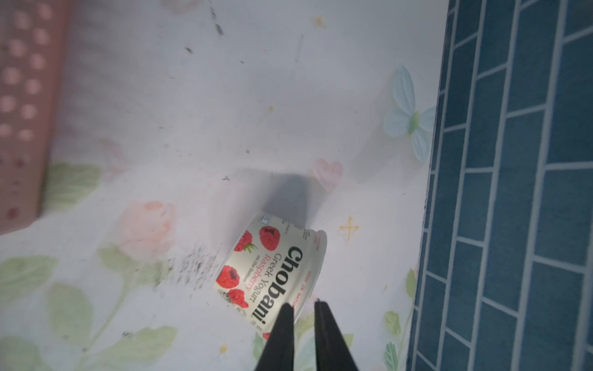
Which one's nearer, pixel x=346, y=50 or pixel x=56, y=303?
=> pixel x=56, y=303
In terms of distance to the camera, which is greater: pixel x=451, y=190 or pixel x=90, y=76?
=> pixel x=451, y=190
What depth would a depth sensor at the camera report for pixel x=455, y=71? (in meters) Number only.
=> 0.332
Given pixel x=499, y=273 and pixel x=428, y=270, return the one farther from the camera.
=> pixel x=428, y=270
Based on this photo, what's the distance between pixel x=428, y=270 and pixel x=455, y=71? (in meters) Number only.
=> 0.300
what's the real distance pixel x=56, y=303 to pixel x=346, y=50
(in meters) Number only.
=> 0.342
